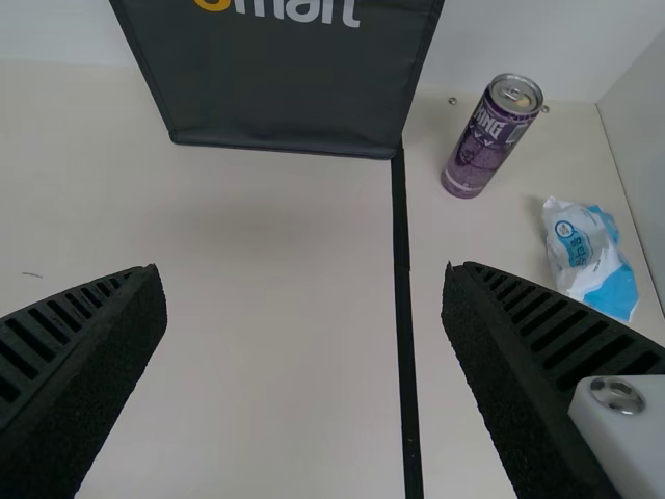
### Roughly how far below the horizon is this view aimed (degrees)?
65

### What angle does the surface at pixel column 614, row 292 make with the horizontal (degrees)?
39

